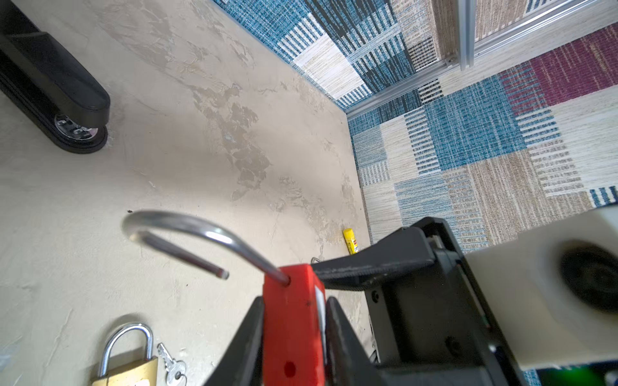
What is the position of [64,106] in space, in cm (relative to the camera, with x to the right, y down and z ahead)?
(-18.1, -5.8, 16.8)

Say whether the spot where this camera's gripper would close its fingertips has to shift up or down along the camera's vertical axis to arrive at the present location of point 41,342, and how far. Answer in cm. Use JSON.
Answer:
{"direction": "down", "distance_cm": 6.1}

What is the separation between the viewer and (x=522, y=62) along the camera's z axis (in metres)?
0.576

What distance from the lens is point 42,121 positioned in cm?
18.5

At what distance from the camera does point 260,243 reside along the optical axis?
35.3 cm

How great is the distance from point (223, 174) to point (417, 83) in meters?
0.725

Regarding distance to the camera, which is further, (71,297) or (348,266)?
(71,297)

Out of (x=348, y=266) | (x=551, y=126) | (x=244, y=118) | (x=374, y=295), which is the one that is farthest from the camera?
(x=551, y=126)

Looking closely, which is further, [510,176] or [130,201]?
[510,176]

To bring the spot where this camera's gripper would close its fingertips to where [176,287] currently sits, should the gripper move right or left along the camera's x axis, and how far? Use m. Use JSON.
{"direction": "left", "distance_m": 0.134}

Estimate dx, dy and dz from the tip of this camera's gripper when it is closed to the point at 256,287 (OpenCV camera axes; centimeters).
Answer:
(-6.1, 9.1, 23.3)

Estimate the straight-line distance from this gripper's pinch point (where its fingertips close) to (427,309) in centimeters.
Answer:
8.1

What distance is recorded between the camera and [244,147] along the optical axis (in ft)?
1.227

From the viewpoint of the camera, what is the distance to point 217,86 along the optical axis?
35.8cm

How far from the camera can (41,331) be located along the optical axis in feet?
0.544

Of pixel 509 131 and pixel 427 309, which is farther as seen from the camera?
pixel 509 131

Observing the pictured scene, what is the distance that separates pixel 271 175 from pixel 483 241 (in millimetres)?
614

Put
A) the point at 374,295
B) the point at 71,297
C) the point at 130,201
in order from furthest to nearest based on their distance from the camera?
1. the point at 130,201
2. the point at 71,297
3. the point at 374,295

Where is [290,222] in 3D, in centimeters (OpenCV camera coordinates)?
(-1.2, 6.5, 42.6)

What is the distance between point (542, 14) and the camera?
1.791ft

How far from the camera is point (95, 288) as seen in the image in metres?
0.194

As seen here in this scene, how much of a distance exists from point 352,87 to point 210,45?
51.3 cm

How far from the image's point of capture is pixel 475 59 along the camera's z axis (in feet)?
2.102

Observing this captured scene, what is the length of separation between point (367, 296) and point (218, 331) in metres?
0.205

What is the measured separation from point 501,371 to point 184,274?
0.898 ft

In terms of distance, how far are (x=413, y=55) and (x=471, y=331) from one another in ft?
2.441

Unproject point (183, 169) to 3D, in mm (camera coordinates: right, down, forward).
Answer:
(-146, -21, 282)
